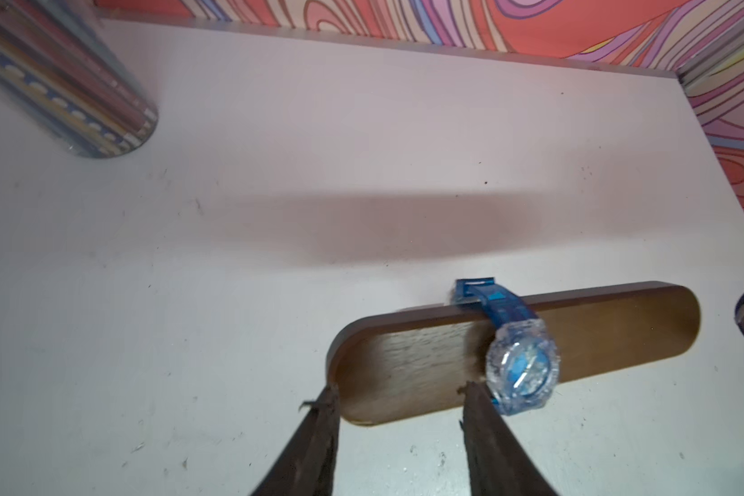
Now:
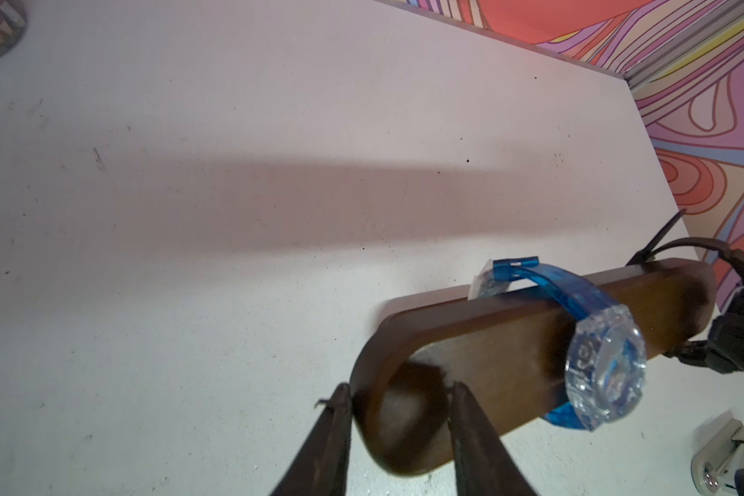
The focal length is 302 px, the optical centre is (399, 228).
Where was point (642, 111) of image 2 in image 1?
[699, 109]
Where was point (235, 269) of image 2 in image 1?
[287, 283]
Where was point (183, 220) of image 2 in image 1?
[252, 247]
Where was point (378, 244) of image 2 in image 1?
[400, 262]
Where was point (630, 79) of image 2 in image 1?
[684, 75]
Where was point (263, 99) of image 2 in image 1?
[308, 149]
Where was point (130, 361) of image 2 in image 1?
[219, 348]
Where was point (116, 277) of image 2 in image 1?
[210, 289]
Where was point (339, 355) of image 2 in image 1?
hidden
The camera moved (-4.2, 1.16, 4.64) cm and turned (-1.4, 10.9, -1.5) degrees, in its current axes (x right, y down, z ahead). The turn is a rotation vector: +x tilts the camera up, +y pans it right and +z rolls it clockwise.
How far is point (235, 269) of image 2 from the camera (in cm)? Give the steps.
Same point in image 1: (287, 283)
Lens distortion: small
With the camera's turn undone = (287, 283) rotated by (1.4, -10.9, 1.5) degrees = (215, 276)
Disparity in x = 215 − 235 = -20 px
Pixels from centre = 215 − 399 = -184 px
Depth = (focal length × move right − pixels from centre × move ahead) ÷ disparity = (302 × (-4.2) − (-184) × 4.64) ÷ (-20) = (-1268.4 − (-853.76)) ÷ (-20) = -414.64 ÷ (-20) = 20.7 cm
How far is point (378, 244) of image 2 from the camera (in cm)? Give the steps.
Same point in image 1: (400, 262)
Lens distortion: small
With the camera's turn undone = (400, 262) rotated by (1.4, -10.9, 1.5) degrees = (341, 254)
Disparity in x = 341 − 378 = -37 px
Pixels from centre = 341 − 399 = -58 px
Depth = (focal length × move right − pixels from centre × move ahead) ÷ disparity = (302 × (-4.2) − (-58) × 4.64) ÷ (-37) = (-1268.4 − (-269.12)) ÷ (-37) = -999.28 ÷ (-37) = 27.0 cm
